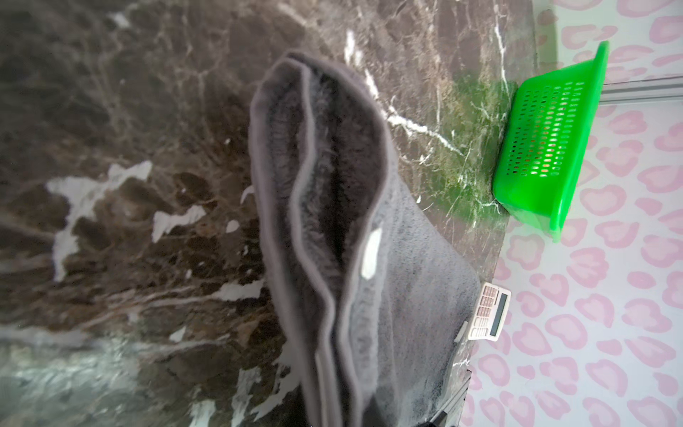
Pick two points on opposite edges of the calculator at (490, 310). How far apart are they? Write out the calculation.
Real size: about 11.7 cm
Edges: (482, 338), (498, 286)
Size in the image = sqrt((498 - 482)^2 + (338 - 286)^2) = 54 px
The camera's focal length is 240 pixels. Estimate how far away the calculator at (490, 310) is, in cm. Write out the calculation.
Depth = focal length * real size / size in the image = 240 * 11.7 / 54 = 52.0 cm
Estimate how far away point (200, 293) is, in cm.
11.2
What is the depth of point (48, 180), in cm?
7.4
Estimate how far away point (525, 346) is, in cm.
61.2
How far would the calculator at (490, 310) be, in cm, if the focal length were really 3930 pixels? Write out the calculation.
Depth = focal length * real size / size in the image = 3930 * 11.7 / 54 = 851.5 cm
